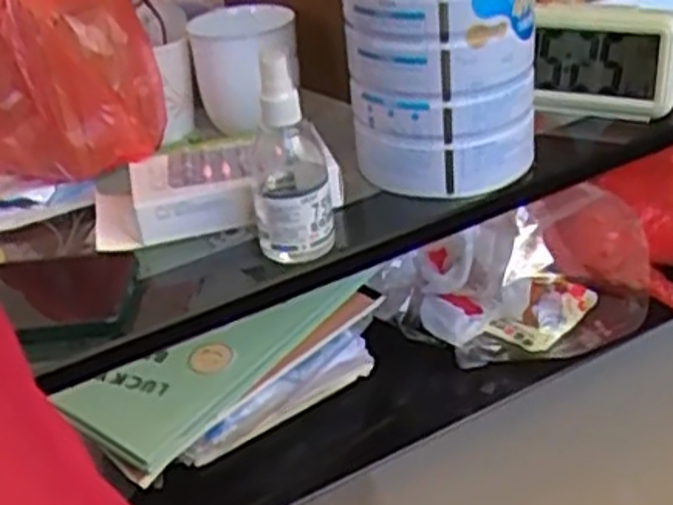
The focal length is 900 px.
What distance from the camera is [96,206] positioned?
60.5 centimetres

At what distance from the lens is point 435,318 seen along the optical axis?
2.537 ft

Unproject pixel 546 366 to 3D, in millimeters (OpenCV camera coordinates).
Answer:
(176, 95, 752)

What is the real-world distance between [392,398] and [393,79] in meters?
0.320

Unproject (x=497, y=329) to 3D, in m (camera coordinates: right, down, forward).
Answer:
(0.134, 0.064, 0.748)

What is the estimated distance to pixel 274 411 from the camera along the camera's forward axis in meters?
0.713

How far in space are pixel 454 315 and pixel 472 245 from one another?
0.225 feet

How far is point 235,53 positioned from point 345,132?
0.342ft

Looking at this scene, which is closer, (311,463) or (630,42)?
(630,42)

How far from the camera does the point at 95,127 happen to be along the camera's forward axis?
0.583m

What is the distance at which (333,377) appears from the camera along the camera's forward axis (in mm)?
743

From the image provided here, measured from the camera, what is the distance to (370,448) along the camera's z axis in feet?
2.482

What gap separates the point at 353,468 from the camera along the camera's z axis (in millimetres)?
752

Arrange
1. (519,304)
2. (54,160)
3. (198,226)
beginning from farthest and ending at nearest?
(519,304)
(54,160)
(198,226)

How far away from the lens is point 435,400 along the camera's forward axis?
0.772 metres

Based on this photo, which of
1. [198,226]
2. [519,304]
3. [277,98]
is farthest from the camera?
[519,304]

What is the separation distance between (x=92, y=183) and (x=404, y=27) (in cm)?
24.4

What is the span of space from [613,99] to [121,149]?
342 mm

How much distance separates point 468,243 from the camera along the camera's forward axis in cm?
73.4

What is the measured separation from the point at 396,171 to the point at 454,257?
0.211 metres

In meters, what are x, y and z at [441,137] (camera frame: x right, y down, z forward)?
(0.065, -0.071, 0.549)

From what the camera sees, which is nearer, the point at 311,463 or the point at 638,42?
the point at 638,42

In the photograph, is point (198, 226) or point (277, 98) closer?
point (277, 98)
